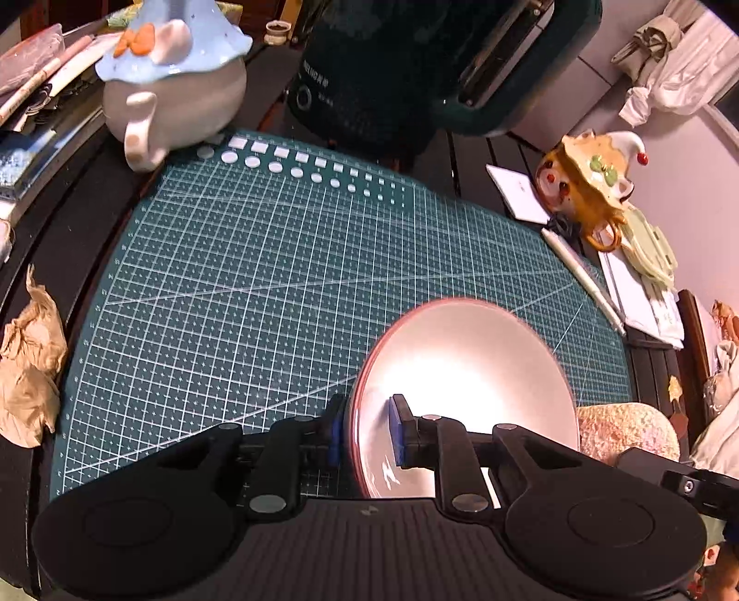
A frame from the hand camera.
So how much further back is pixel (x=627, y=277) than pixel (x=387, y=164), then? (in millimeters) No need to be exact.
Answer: 99 millimeters
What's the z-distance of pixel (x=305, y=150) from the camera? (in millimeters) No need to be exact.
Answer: 243 millimeters
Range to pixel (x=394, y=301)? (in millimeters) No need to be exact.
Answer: 216 millimeters
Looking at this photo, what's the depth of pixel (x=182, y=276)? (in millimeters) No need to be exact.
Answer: 171 millimeters
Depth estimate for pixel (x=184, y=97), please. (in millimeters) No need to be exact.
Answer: 152 millimeters
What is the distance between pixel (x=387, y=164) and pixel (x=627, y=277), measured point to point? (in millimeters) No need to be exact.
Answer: 362 millimeters
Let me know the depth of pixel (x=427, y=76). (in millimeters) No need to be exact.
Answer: 205 millimeters
